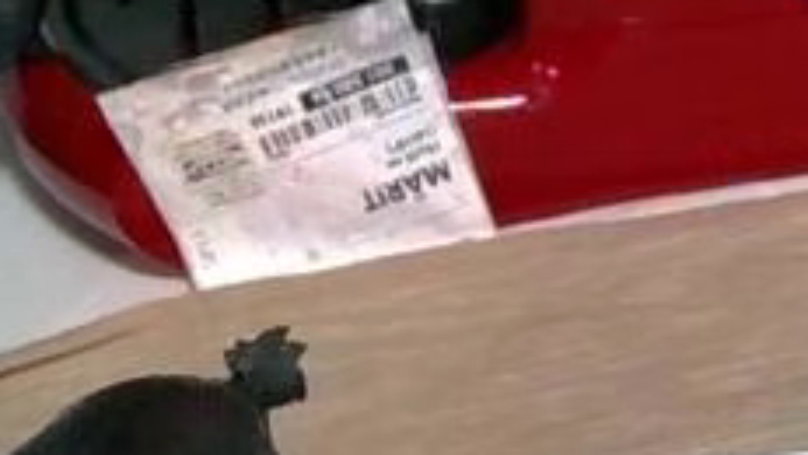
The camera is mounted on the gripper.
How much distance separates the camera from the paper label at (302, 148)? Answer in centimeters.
34 cm

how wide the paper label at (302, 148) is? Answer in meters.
0.07 m

